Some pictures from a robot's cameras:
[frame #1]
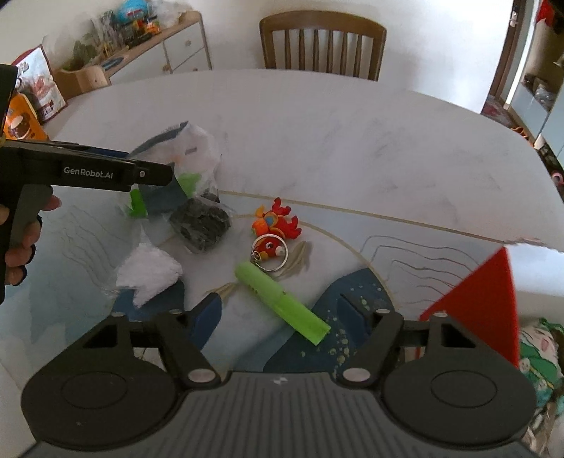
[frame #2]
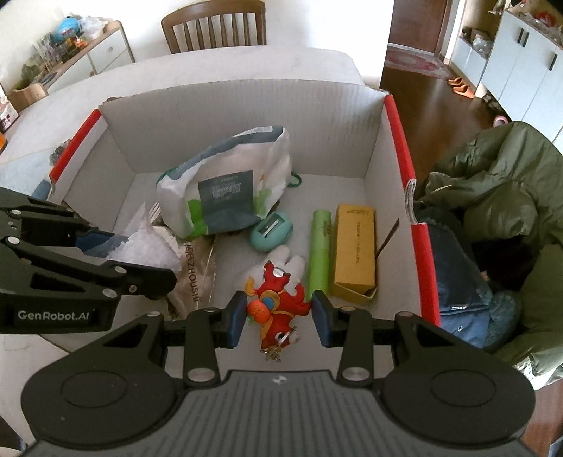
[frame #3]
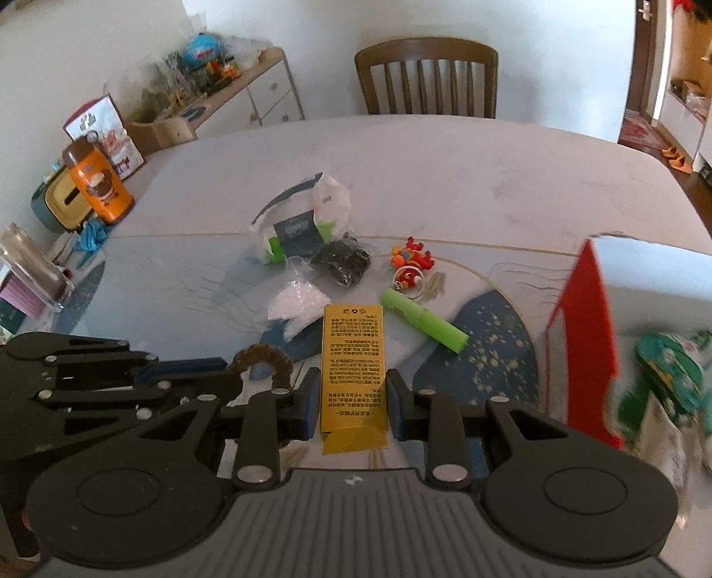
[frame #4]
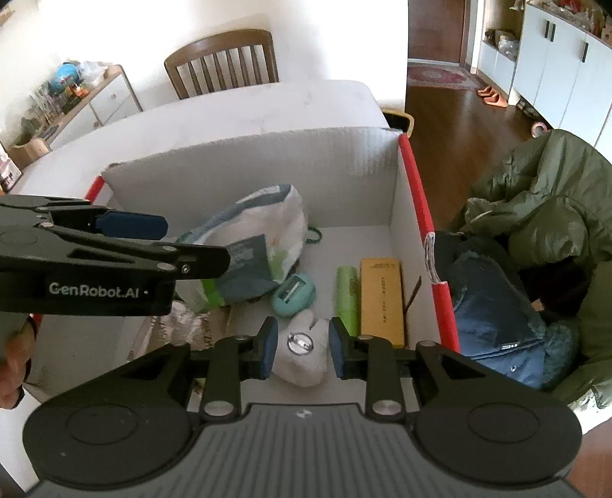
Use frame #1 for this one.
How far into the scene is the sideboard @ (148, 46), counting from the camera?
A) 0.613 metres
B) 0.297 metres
A
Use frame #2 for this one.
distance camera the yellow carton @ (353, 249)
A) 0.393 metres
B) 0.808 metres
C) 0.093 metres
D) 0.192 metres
D
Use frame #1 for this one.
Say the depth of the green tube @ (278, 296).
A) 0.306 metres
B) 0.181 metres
B
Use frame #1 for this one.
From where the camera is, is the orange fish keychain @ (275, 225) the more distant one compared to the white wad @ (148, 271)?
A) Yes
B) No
A
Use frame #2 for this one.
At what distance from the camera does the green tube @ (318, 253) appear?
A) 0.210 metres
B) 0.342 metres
A
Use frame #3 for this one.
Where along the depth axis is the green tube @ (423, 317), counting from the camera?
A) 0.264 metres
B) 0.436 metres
A
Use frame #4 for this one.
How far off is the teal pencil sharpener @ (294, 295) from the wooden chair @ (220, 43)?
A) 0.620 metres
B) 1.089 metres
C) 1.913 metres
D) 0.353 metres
B
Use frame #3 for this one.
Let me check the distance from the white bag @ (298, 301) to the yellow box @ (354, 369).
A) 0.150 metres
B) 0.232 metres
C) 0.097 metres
A
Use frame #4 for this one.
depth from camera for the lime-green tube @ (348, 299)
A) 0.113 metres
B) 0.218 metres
B
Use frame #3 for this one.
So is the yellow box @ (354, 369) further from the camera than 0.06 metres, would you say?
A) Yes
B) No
A
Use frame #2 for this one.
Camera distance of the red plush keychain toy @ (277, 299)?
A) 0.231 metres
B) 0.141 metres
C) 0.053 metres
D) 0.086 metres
B
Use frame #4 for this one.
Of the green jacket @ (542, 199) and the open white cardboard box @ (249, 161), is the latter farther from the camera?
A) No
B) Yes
A
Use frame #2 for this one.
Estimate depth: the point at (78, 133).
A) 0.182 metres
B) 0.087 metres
A
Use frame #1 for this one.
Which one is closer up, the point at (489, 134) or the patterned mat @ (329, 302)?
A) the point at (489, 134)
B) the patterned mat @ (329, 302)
B
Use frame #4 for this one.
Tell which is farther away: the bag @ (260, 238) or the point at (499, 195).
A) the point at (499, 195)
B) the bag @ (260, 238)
A
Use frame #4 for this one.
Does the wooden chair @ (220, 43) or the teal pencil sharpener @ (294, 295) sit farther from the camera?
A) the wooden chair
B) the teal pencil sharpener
A
